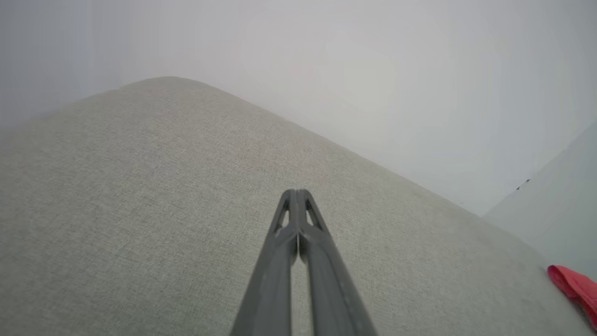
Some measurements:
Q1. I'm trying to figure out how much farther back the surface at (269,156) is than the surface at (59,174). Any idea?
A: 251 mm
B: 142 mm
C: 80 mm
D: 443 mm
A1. B

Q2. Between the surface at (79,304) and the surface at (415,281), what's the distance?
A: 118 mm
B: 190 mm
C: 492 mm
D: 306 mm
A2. D

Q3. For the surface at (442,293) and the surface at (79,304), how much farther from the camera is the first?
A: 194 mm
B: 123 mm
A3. B

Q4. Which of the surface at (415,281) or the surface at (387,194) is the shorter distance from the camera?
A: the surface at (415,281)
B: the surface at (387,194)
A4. A

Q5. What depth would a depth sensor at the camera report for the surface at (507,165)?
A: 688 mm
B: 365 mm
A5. A

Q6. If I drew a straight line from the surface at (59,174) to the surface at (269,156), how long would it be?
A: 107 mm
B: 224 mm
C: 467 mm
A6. B

